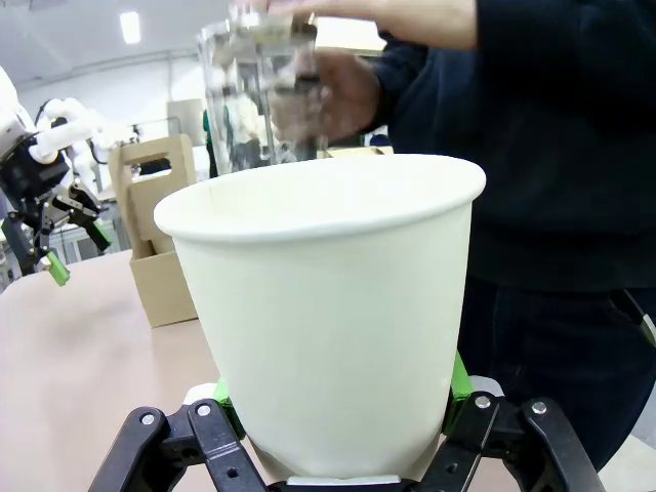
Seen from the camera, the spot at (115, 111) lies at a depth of 514.2cm.
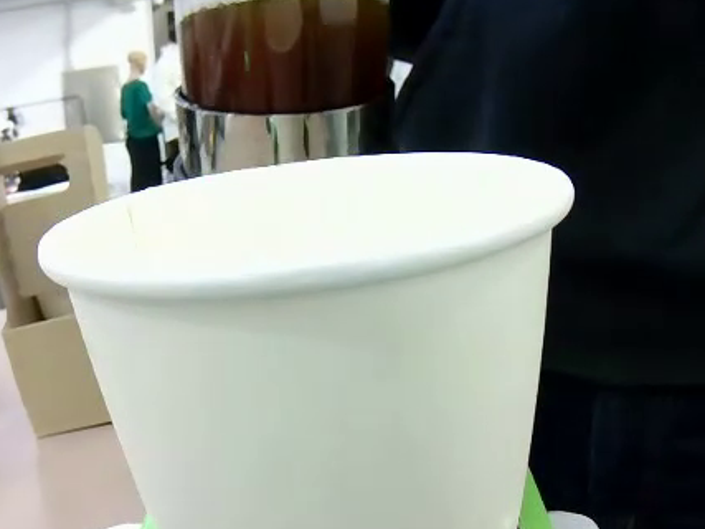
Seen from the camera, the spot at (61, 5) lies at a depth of 537.4cm.
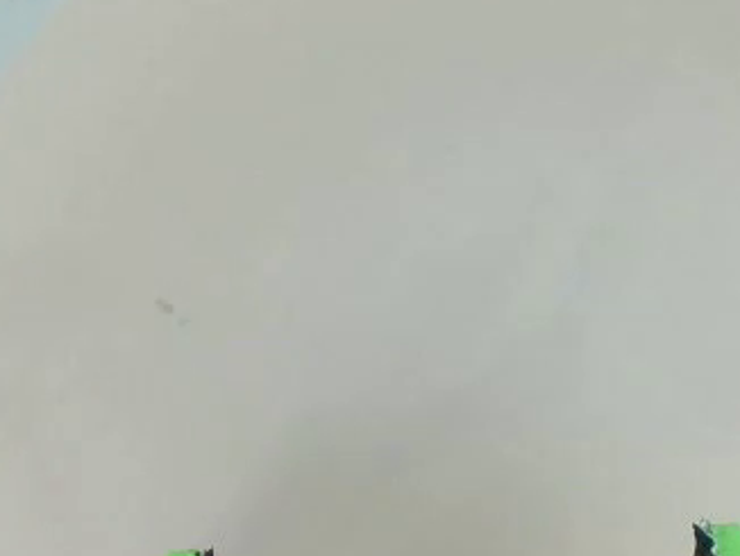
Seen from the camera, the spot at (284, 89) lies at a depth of 41.2cm.
